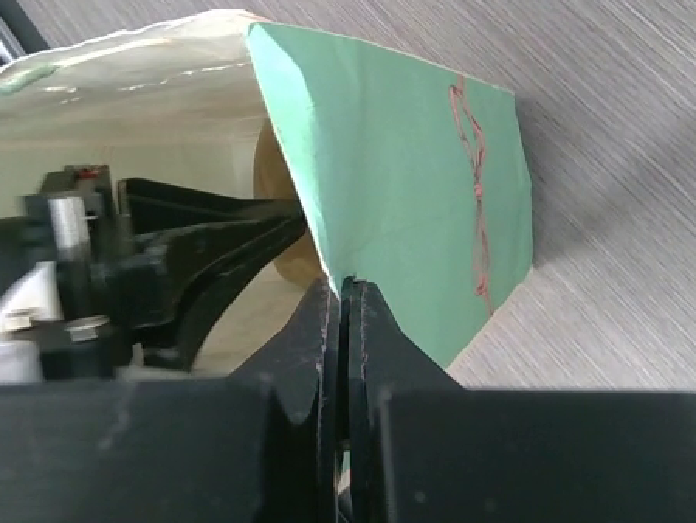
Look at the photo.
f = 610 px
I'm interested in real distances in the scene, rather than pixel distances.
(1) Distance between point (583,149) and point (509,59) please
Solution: About 2.8 inches apart.
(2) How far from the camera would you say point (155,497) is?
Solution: About 1.3 inches.
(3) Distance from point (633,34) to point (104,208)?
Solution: 11.7 inches
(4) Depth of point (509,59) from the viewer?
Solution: Depth: 14.3 inches.
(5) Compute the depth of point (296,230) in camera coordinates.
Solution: Close to 10.9 inches.
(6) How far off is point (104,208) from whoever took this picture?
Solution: The depth is 8.2 inches.
